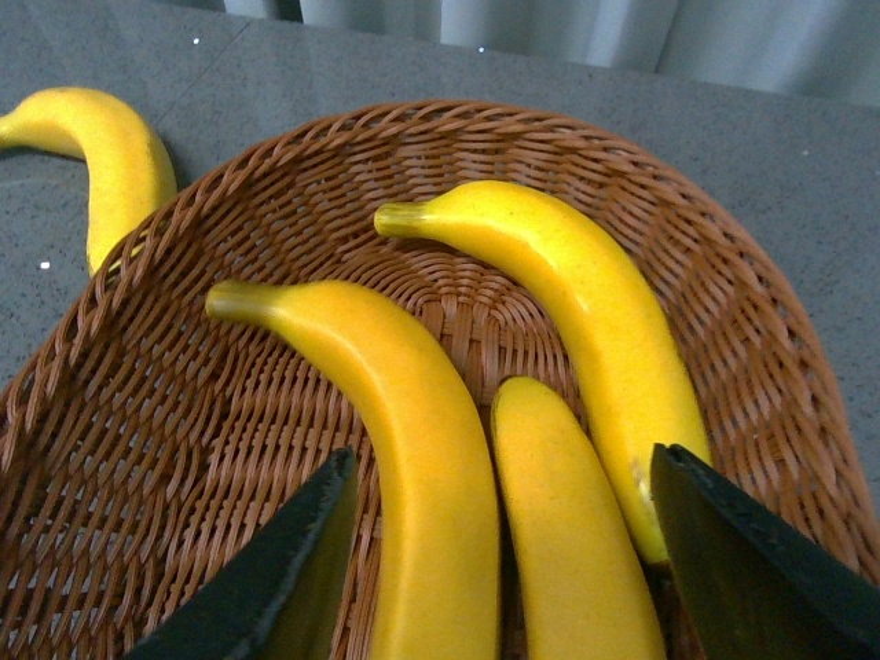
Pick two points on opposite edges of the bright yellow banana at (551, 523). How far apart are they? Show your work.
Real span ≈ 3.5 cm
Opposite edges: (512, 531), (619, 512)
Span in pixels = √((619 − 512)² + (531 − 512)²) = 109 px
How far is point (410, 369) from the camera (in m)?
0.196
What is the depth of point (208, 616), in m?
0.061
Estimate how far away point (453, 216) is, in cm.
25.0
